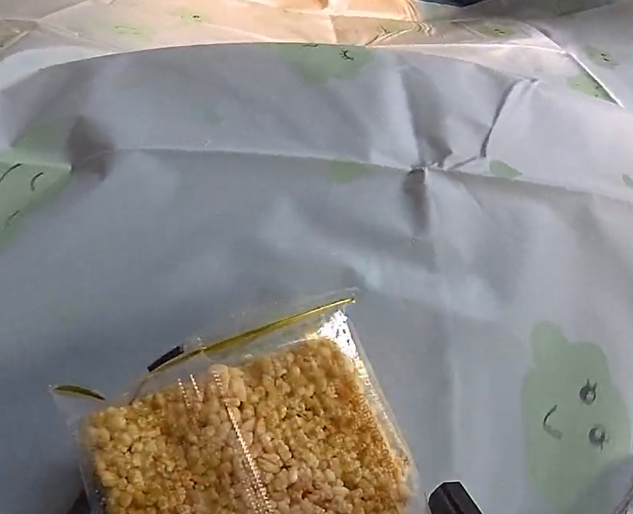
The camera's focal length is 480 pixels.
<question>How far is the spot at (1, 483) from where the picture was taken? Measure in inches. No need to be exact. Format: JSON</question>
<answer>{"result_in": 4}</answer>
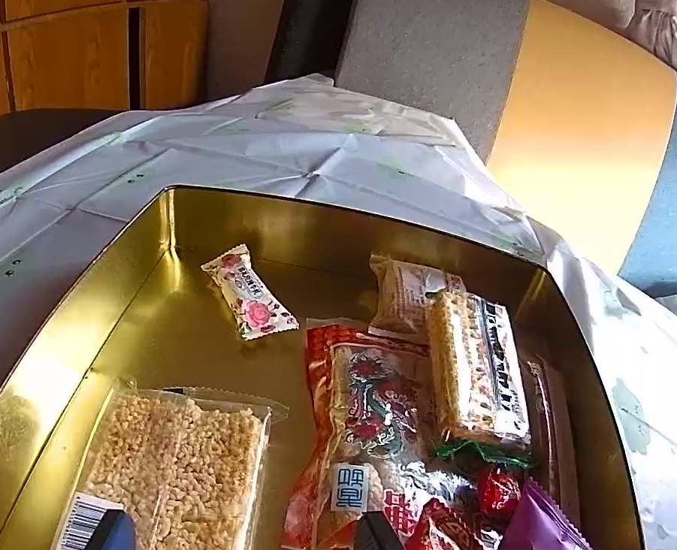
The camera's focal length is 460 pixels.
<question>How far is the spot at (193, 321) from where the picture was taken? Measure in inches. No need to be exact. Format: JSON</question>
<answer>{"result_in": 11}</answer>
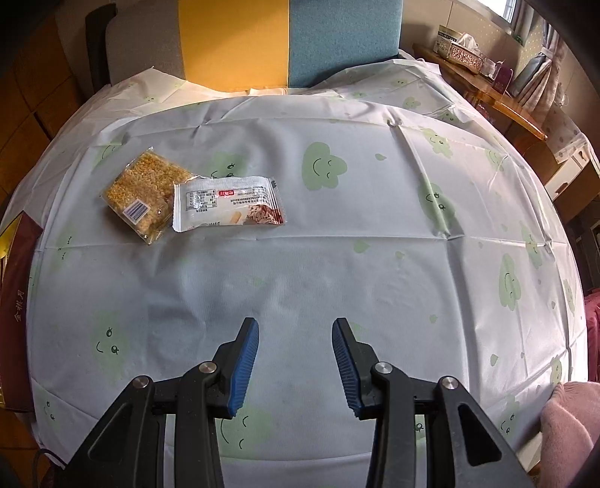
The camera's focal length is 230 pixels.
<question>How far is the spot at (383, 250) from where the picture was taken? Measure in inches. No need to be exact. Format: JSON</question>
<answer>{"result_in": 7}</answer>
